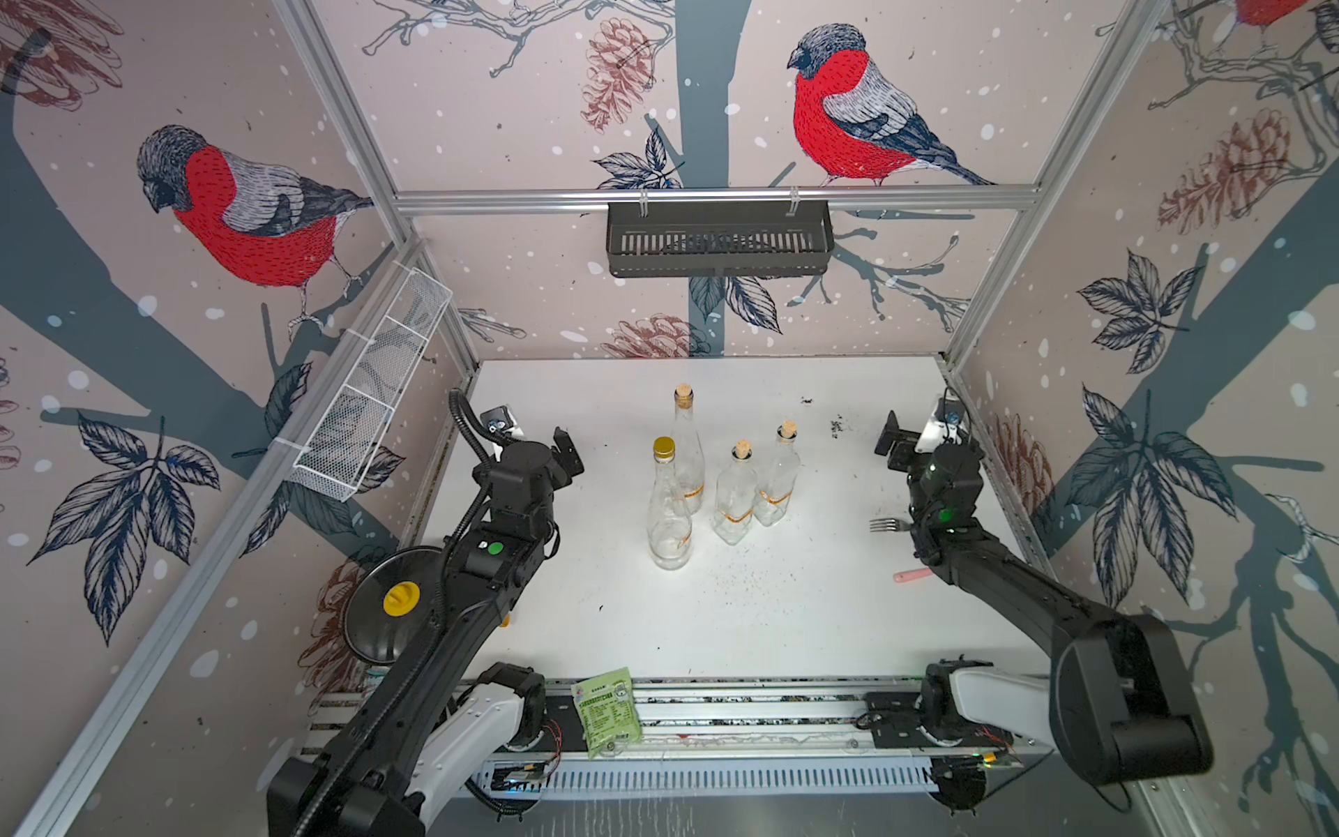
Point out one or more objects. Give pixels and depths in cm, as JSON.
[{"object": "green snack packet", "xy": [607, 709], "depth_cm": 74.8}, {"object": "small corked glass bottle", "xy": [733, 516], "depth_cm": 85.0}, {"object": "white wire mesh basket", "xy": [331, 465], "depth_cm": 72.8}, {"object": "black hanging metal basket", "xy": [644, 239], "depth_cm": 95.2}]
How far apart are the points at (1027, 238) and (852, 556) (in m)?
0.707
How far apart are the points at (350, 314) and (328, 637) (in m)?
0.510
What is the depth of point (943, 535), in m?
0.665
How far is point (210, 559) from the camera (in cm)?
54.8
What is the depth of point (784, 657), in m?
0.823
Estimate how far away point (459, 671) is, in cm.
48.1
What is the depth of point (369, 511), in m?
0.897
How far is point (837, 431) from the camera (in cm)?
110.0
